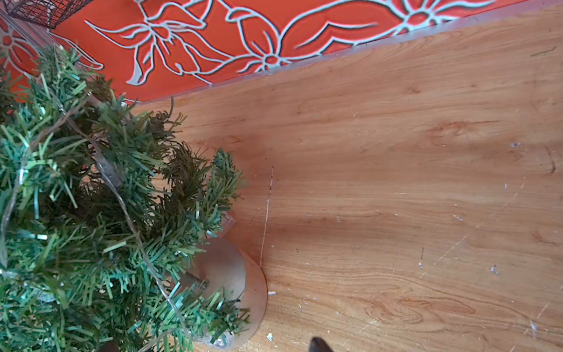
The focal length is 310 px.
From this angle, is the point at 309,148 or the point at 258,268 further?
the point at 309,148

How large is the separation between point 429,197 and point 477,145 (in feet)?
0.223

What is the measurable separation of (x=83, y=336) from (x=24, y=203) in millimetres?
95

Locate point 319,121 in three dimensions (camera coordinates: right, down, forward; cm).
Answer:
(4.9, -7.3, 47.3)

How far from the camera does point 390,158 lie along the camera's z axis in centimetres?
39.8

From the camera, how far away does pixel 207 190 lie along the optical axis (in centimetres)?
26.6

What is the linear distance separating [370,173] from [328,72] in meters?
0.192

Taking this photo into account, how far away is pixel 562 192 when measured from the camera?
1.048ft

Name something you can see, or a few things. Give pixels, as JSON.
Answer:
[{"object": "string lights", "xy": [115, 190]}]

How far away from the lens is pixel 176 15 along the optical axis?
0.556 metres

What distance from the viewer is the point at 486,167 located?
352mm

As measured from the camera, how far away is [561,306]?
281 millimetres

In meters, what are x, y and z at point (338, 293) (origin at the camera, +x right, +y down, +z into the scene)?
(0.054, 0.112, 0.340)

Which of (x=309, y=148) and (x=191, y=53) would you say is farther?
(x=191, y=53)

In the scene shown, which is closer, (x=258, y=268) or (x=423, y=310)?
(x=423, y=310)

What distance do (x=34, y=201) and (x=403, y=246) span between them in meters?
0.321

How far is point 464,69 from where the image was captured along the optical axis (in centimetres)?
42.0

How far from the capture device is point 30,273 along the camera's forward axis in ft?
0.438
